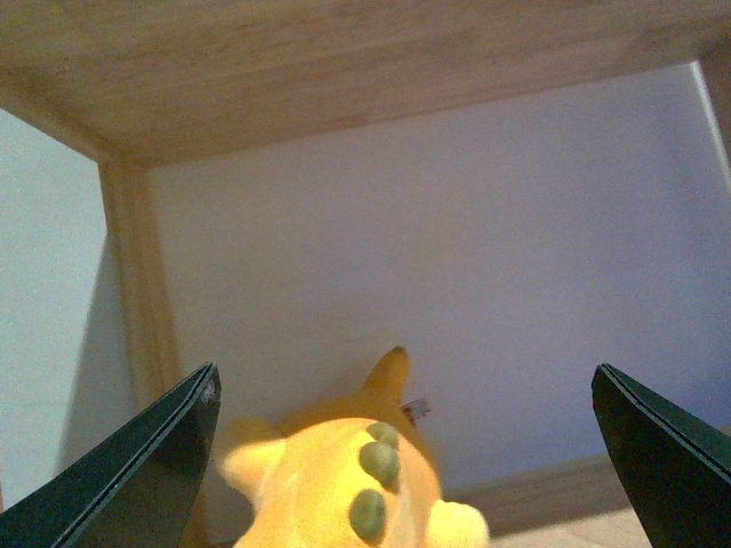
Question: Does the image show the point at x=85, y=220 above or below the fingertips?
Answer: above

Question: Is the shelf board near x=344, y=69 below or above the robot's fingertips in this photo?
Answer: above

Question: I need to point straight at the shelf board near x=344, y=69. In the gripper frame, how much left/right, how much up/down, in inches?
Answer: left by 1.0 inches / up by 1.4 inches

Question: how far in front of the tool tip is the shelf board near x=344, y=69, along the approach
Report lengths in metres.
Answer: 0.288 metres

